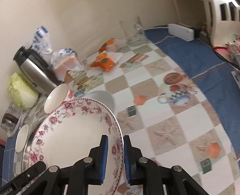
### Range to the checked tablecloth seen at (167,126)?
20.1 cm.

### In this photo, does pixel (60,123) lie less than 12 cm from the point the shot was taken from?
No.

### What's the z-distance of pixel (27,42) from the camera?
38.4 cm.

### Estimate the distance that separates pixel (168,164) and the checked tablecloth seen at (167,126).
7.4 cm.

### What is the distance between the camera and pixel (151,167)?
6.4 cm.

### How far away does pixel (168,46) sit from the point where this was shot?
34.5 cm.

